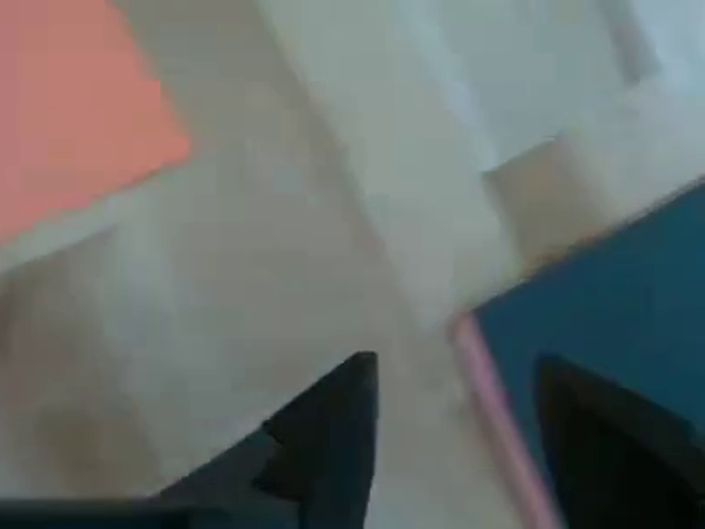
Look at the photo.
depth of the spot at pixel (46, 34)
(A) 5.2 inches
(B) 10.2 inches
(A) 5.2 inches
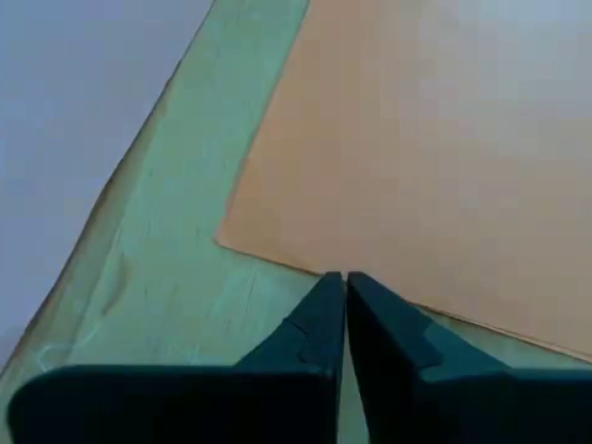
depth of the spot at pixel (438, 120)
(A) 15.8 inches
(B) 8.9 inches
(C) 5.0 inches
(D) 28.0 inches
(C) 5.0 inches
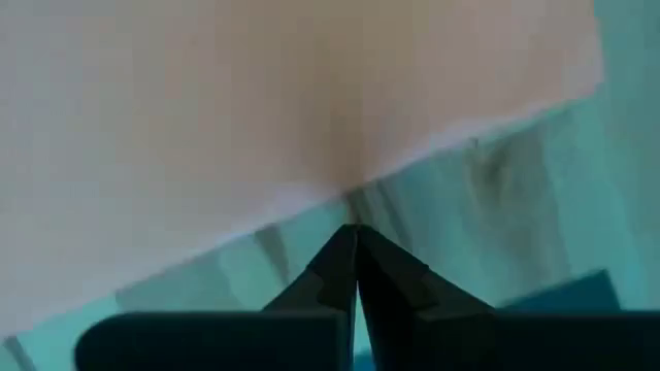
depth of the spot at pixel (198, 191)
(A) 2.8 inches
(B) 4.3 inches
(B) 4.3 inches
